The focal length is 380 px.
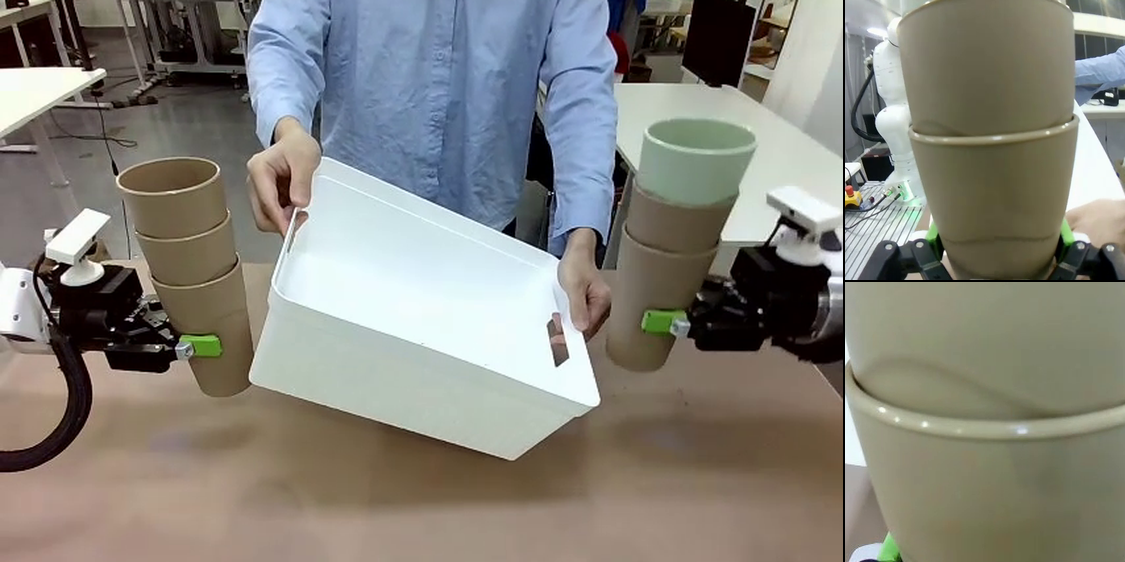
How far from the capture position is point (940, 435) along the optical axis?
2.55 inches

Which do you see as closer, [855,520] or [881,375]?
[881,375]

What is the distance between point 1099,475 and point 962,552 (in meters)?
0.033

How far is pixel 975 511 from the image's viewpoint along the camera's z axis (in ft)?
0.237

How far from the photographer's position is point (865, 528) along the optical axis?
15.82 inches

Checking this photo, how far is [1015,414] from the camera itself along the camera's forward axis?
65mm

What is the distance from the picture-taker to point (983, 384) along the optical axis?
63 mm

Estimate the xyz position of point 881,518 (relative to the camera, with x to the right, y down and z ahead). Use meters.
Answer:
(-0.116, 0.111, 0.418)

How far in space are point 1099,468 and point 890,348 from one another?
0.043 meters

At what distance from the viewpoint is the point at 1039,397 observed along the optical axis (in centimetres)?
6.3

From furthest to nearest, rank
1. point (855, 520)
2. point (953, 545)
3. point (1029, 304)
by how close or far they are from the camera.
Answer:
1. point (855, 520)
2. point (953, 545)
3. point (1029, 304)

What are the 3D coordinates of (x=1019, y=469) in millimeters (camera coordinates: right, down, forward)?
(6, 8, 66)

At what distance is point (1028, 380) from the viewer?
62 mm

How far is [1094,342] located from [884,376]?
0.123 feet

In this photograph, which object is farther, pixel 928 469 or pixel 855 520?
pixel 855 520

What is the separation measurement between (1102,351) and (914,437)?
3.5 cm

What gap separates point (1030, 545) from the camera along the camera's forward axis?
0.076 metres

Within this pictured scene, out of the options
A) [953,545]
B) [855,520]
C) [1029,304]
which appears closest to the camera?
[1029,304]

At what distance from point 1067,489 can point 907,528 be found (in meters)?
0.038

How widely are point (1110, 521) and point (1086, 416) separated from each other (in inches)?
1.14

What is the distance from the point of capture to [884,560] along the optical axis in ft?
0.344

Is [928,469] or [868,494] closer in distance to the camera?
[928,469]

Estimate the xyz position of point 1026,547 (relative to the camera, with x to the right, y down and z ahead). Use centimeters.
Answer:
(0.9, 2.6, 7.7)
